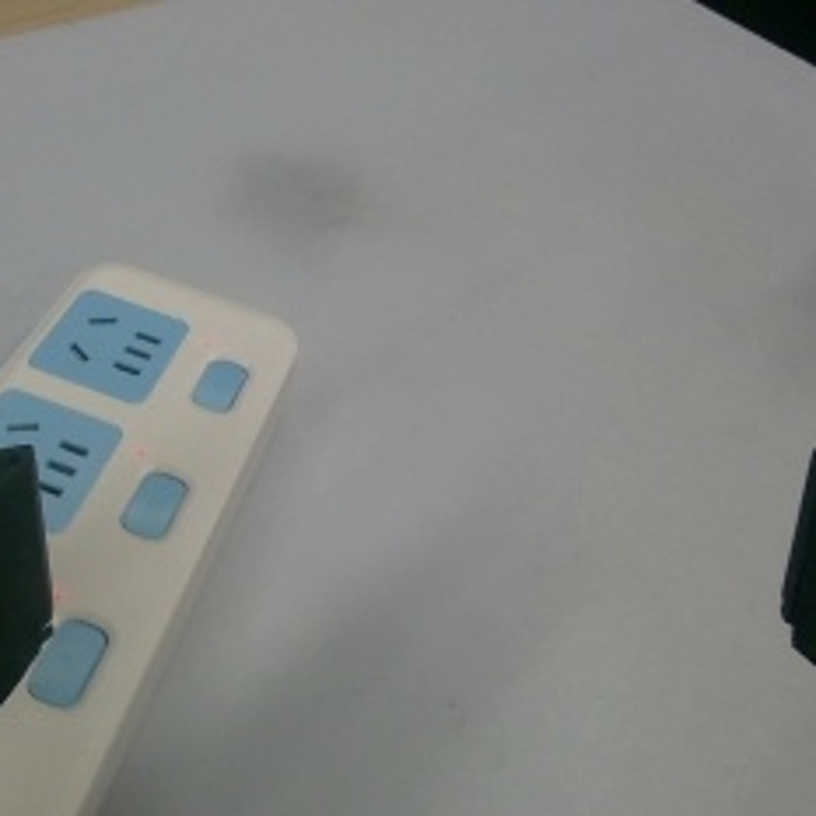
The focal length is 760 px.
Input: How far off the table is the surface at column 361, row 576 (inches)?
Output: About 0.0 in
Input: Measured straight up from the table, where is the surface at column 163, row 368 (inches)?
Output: About 1.2 in
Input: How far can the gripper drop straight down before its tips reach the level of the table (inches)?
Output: About 4.3 in
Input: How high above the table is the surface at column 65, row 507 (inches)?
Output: About 1.2 in
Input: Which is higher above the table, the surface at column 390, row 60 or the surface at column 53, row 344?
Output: The surface at column 53, row 344
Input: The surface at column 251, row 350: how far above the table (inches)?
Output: About 1.2 in
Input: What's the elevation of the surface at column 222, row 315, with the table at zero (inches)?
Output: About 1.2 in
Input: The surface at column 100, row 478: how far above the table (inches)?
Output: About 1.2 in
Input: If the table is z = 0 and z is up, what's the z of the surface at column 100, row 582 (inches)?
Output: About 1.2 in
